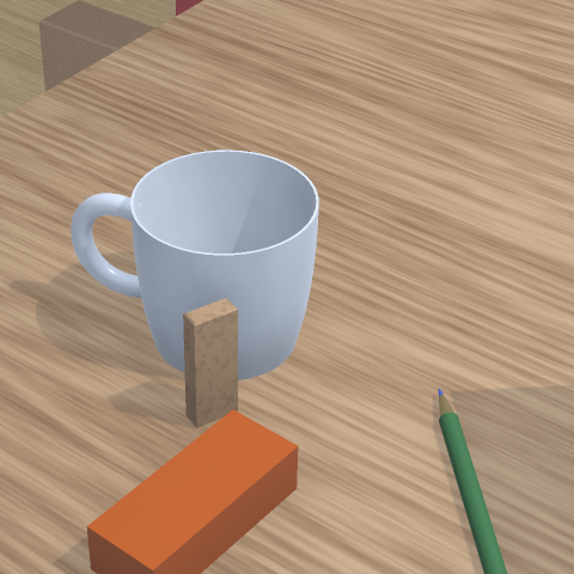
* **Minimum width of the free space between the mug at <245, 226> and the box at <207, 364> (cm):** 0.5
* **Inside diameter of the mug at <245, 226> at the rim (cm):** 7.9
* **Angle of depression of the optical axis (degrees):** 37
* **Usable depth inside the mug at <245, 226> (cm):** 6.8
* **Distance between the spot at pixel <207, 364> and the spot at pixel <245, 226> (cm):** 9.9
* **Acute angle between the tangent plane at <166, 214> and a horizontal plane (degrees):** 87
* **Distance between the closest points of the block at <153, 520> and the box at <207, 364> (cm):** 2.0
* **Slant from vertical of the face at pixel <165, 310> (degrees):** 5
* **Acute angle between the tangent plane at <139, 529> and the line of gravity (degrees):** 90
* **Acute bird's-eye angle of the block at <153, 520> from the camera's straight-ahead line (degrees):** 37
